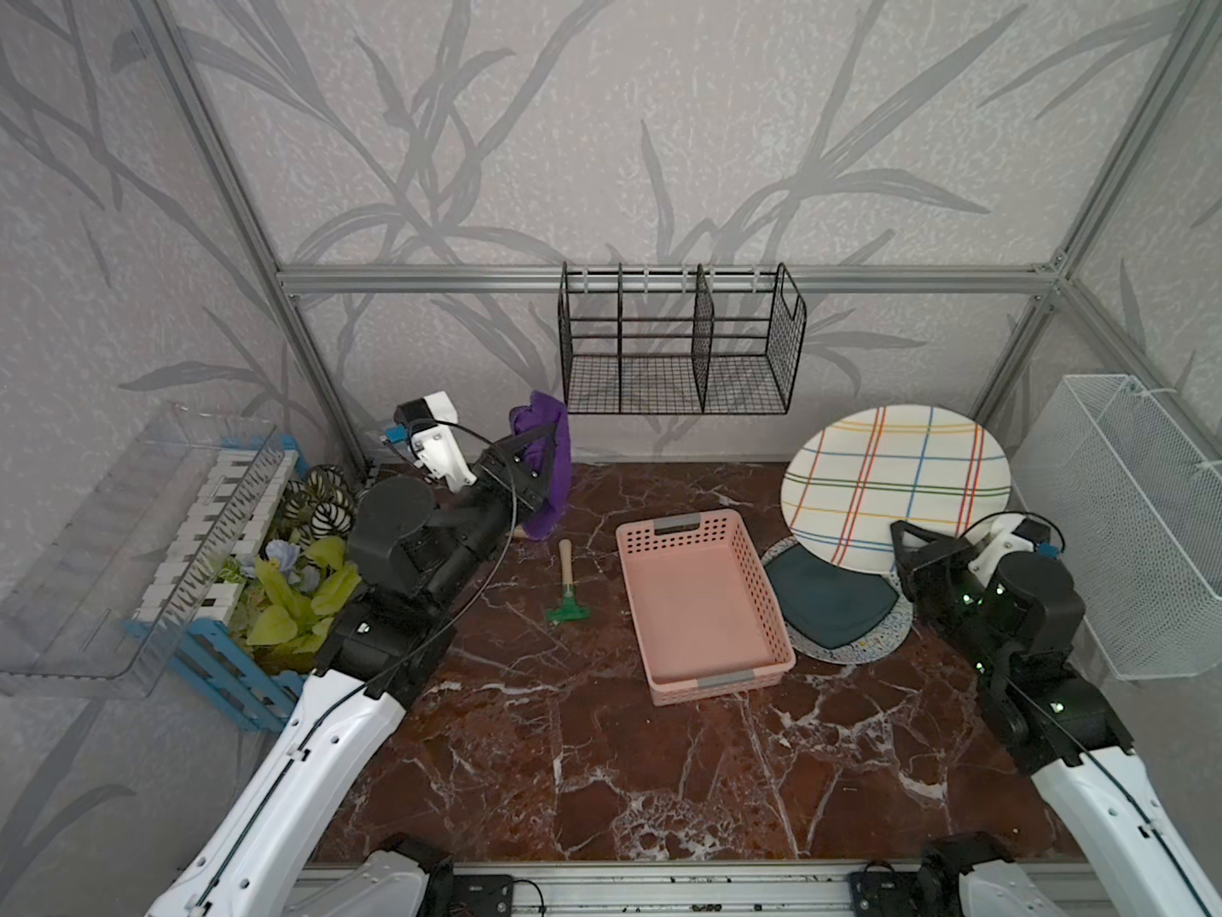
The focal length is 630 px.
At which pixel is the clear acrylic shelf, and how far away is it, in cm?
(125, 565), 70.9 cm
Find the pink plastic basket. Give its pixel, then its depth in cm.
(703, 598), 102.2 cm
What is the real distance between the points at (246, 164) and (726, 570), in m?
0.913
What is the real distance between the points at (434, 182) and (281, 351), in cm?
37.9
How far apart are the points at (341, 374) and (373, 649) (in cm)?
78.4
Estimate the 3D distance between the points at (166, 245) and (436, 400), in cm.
49.6
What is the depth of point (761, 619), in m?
0.980
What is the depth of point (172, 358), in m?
0.782
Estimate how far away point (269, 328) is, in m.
0.980
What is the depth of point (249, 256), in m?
0.908
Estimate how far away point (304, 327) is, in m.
1.015
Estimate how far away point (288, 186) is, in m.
0.869
